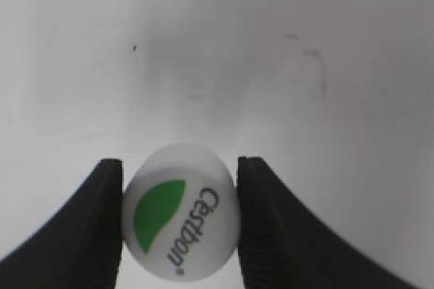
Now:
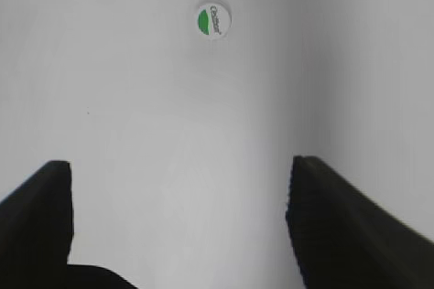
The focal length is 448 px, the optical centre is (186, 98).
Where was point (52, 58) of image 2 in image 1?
out of view
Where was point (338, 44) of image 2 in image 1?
out of view
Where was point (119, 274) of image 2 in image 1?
out of view
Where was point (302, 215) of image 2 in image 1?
on the gripper
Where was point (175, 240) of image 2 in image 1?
out of view
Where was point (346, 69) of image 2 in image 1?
out of view
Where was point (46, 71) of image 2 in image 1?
out of view
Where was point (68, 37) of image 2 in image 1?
out of view
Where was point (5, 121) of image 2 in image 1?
out of view
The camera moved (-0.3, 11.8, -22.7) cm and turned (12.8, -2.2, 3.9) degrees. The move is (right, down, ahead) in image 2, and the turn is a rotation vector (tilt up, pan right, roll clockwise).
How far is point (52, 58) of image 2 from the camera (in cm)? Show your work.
In image 1: out of view, so can't triangulate
Depth by eye ≈ 39.1 cm
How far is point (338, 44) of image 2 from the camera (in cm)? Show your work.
In image 1: out of view, so can't triangulate
Depth by eye ≈ 36.8 cm
